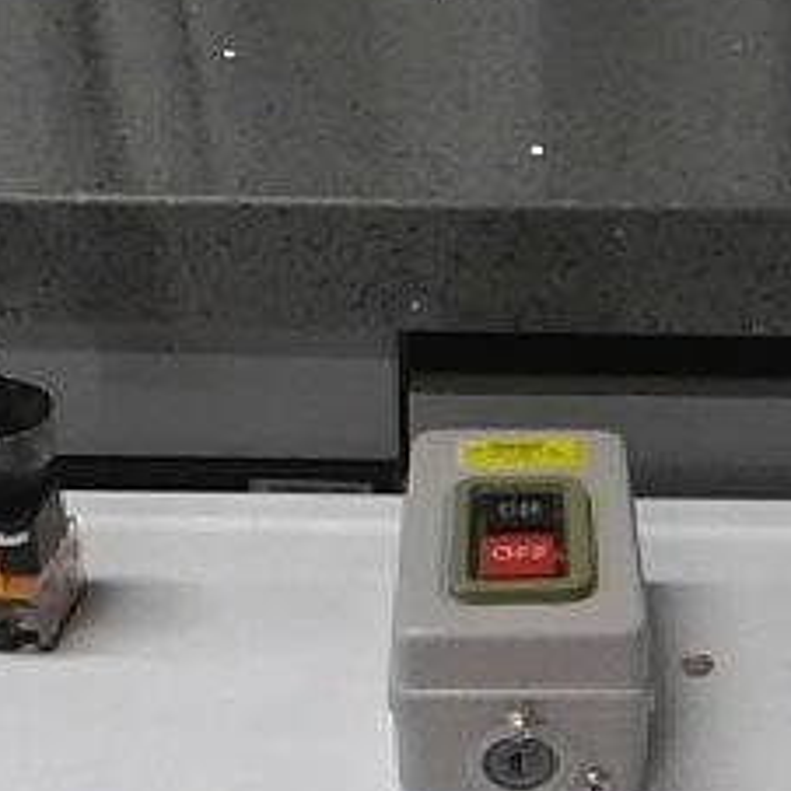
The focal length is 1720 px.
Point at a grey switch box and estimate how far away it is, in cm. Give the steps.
Location: (523, 631)
Opposite edges: (397, 617), (649, 617)
Span in the image = 649 − 397 = 252 px
True span ≈ 5.5 cm
Depth = focal length × true span / span in the image = 1720 × 5.5 / 252 = 37.5 cm
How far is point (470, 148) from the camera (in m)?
0.520
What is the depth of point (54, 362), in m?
0.518
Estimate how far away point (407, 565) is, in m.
0.398
